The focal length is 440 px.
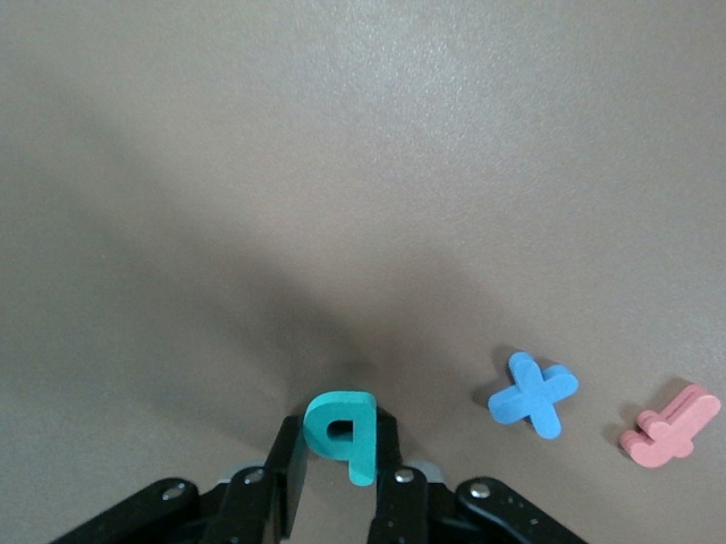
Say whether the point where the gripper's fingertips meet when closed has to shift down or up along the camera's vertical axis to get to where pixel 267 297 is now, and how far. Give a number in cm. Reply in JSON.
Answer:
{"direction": "up", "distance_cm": 5.5}

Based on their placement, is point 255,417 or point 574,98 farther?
point 255,417

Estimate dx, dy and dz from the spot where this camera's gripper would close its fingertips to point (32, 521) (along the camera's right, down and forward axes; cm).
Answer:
(-12.1, 3.4, 0.7)

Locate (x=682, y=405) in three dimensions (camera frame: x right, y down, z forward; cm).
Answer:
(10.8, 4.4, 14.9)

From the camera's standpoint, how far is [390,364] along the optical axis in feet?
0.51

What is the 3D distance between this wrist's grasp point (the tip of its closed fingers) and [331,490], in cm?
1.8

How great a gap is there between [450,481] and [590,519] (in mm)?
54

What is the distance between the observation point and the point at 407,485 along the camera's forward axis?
0.11 m

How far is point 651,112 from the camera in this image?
0.14 m

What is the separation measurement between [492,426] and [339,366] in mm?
59

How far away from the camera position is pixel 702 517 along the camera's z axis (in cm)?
16.1

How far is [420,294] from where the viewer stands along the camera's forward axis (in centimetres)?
15.0

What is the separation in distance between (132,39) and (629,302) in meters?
0.18

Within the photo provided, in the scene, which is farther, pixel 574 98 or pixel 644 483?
pixel 644 483

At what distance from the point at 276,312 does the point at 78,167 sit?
8.2 cm

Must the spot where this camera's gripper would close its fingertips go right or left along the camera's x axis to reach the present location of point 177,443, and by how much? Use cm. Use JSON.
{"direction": "left", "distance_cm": 6.0}

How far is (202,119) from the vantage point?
0.14 meters

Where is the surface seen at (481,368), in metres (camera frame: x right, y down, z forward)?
(0.040, 0.032, 0.154)

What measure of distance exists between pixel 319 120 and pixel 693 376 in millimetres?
155

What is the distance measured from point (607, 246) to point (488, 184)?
0.148 feet

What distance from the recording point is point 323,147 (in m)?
0.14

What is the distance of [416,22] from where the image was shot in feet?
0.44

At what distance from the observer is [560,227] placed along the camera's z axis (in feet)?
0.47

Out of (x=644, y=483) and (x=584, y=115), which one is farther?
(x=644, y=483)

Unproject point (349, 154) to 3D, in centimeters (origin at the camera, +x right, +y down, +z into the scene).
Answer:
(-0.5, -4.0, 14.2)
